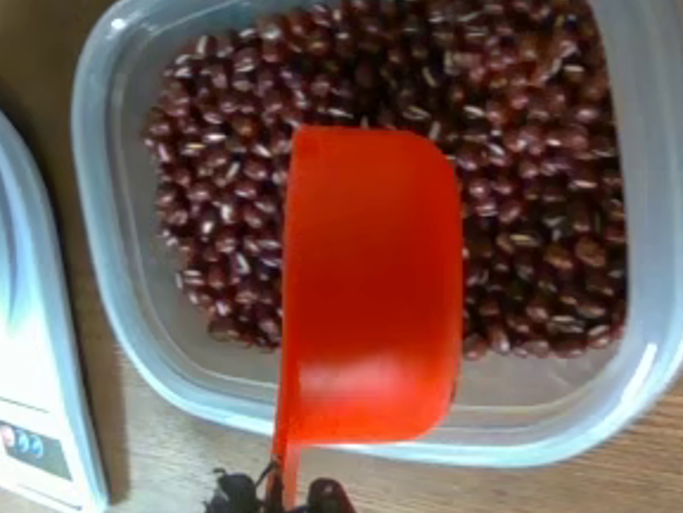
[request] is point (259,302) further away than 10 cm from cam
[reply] Yes.
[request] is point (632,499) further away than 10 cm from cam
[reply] Yes.
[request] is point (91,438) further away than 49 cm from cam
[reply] No.
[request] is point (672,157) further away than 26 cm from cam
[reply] No.
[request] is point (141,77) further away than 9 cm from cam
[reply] Yes.
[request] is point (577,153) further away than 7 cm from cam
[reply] Yes.
